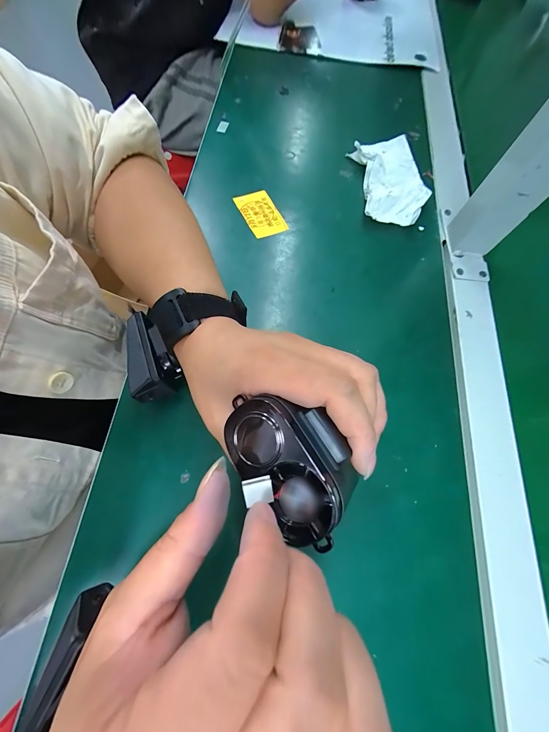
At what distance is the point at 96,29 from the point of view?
0.535 m

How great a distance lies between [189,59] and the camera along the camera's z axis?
0.542 metres

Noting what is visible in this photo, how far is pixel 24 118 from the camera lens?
182 millimetres

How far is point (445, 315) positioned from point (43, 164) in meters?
0.361

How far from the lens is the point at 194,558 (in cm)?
10.2

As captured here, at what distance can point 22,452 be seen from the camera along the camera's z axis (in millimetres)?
161

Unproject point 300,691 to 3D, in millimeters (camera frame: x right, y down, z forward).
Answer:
(6, 78, 66)

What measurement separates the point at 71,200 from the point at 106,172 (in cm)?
3.8

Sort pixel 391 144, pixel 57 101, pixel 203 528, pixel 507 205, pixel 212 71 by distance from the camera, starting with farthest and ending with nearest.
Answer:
pixel 212 71, pixel 391 144, pixel 507 205, pixel 57 101, pixel 203 528

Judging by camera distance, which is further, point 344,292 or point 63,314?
point 344,292

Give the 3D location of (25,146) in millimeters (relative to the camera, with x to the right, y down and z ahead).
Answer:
(-170, -149, 186)

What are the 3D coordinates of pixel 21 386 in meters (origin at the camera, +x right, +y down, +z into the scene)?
(-0.156, 0.013, 0.169)

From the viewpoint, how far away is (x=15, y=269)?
161 millimetres

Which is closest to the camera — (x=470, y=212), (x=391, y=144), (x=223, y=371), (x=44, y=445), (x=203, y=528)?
(x=203, y=528)

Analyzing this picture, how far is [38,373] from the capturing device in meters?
0.176

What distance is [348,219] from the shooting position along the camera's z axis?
1.029ft

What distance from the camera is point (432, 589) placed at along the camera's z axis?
203 millimetres

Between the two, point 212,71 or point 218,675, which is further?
point 212,71

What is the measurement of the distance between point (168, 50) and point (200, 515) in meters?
0.795

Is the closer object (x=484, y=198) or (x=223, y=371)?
(x=223, y=371)

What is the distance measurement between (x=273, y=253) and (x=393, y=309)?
14.0 cm

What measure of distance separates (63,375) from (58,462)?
0.189ft

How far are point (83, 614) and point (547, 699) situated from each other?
0.292m
